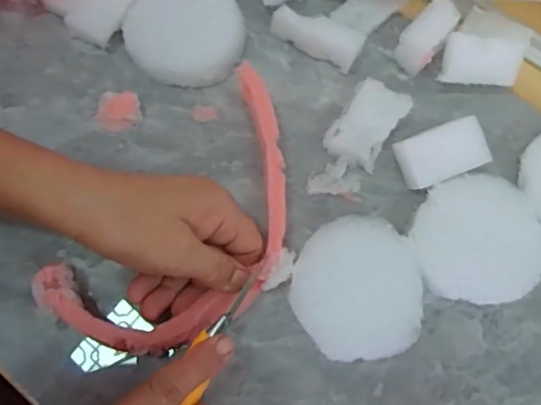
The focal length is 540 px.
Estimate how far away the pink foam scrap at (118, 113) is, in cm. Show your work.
Endpoints: (95, 115), (142, 115)
Actual size ≈ 3.1 cm
Size in the image = 142 − 95 = 47 px
Depth = focal length × actual size ÷ size in the image = 540 × 3.1 ÷ 47 = 35.6 cm
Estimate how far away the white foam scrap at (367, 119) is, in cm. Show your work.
Endpoints: (394, 91), (349, 165)
Actual size ≈ 5.7 cm
Size in the image = √((394 − 349)² + (165 − 91)²) = 87 px
Depth = focal length × actual size ÷ size in the image = 540 × 5.7 ÷ 87 = 35.4 cm
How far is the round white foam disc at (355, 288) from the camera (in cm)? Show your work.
Endpoints: (349, 215), (349, 362)
Actual size ≈ 8.8 cm
Size in the image = 362 − 215 = 147 px
Depth = focal length × actual size ÷ size in the image = 540 × 8.8 ÷ 147 = 32.3 cm
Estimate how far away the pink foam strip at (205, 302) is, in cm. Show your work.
Endpoints: (261, 78), (38, 303)
Actual size ≈ 18.7 cm
Size in the image = √((261 − 38)² + (303 − 78)²) = 317 px
Depth = focal length × actual size ÷ size in the image = 540 × 18.7 ÷ 317 = 31.9 cm
